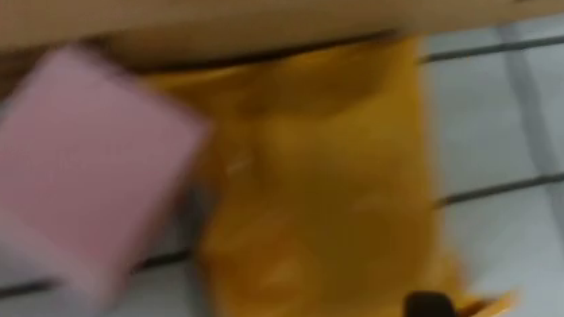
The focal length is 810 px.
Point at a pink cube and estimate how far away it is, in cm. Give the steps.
Pixel: (72, 180)
Edges: (24, 256), (129, 75)
Size in pixels = √((129 − 24)² + (256 − 75)²) = 209 px
True size ≈ 4.2 cm
Depth = focal length × true size ÷ size in pixels = 810 × 4.2 ÷ 209 = 16.3 cm
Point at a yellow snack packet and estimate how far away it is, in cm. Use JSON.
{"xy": [321, 236], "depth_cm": 17.4}
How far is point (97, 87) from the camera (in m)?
0.17
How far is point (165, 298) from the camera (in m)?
0.19
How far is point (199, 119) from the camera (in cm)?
17.1
